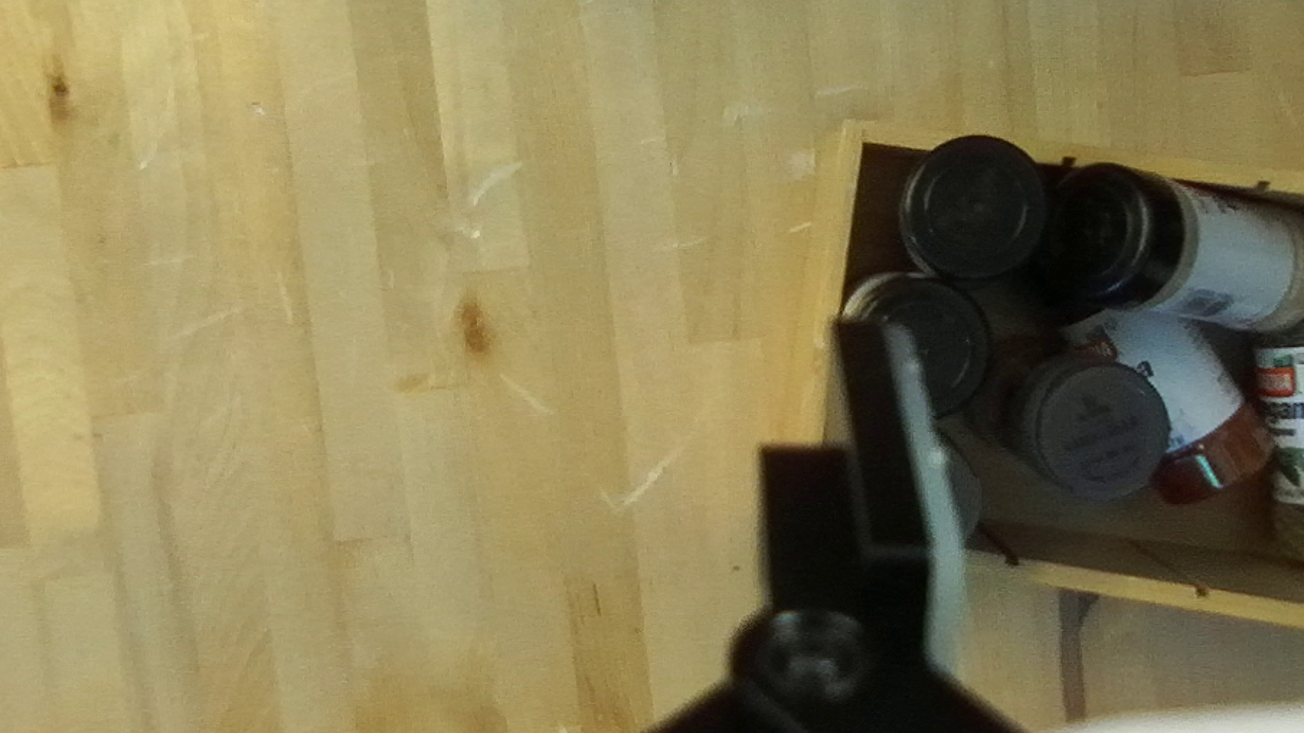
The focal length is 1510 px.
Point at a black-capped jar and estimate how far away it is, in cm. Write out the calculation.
Pixel: (1157, 245)
Edge pixels: (1176, 316), (1193, 186)
Apparent size = √((1193 - 1176)² + (316 - 186)²) = 131 px
Physical size ≈ 4.2 cm
Distance = focal length × physical size / apparent size = 1510 × 4.2 / 131 = 48.4 cm
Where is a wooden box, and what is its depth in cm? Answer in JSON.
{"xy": [1186, 558], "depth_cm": 55.3}
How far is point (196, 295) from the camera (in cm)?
56.7
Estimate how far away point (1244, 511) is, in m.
0.573
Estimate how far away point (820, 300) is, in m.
0.516
